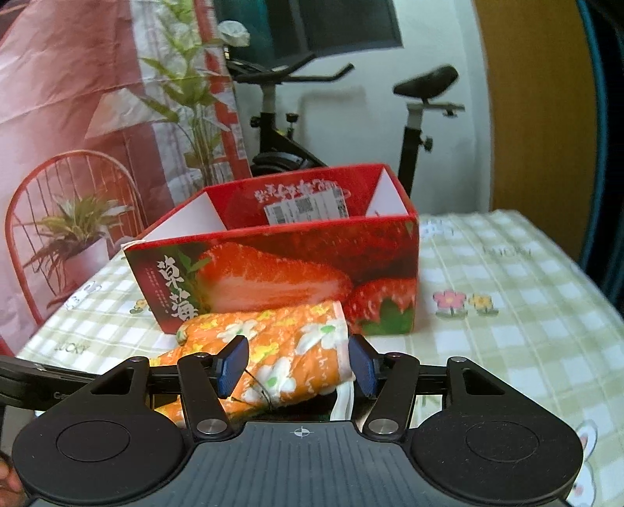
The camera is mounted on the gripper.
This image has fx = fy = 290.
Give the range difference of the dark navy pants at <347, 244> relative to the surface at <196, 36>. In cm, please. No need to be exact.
I can't find the dark navy pants in this picture.
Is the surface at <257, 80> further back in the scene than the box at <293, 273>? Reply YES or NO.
YES
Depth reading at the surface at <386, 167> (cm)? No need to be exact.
39 centimeters
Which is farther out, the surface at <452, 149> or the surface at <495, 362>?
the surface at <452, 149>
